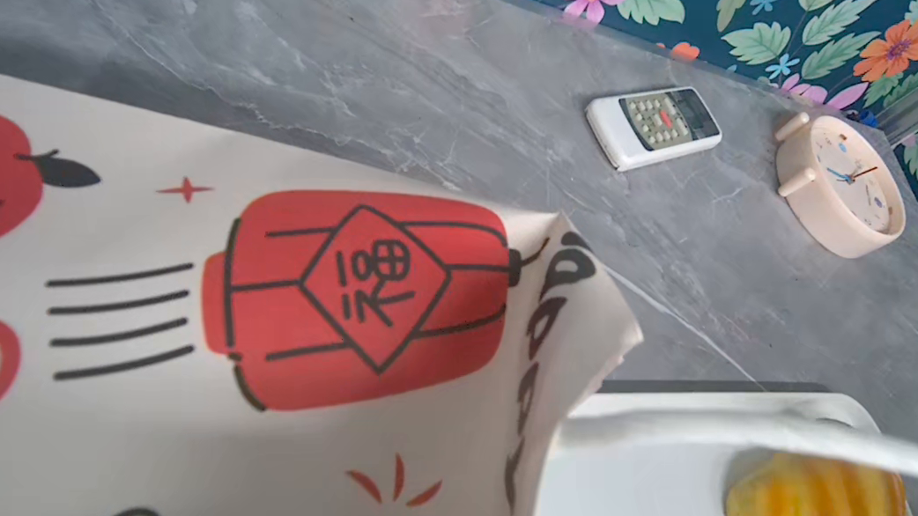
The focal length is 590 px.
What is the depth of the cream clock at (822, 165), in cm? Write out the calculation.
True size ≈ 13.4 cm
Edge pixels: (788, 121), (883, 245)
Size in pixels = √((883 - 788)² + (245 - 121)²) = 156 px
Distance = focal length · true size / size in pixels = 590 · 13.4 / 156 = 50.7 cm
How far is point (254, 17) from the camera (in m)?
0.333
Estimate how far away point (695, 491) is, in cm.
33.8
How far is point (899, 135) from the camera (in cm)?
74.1
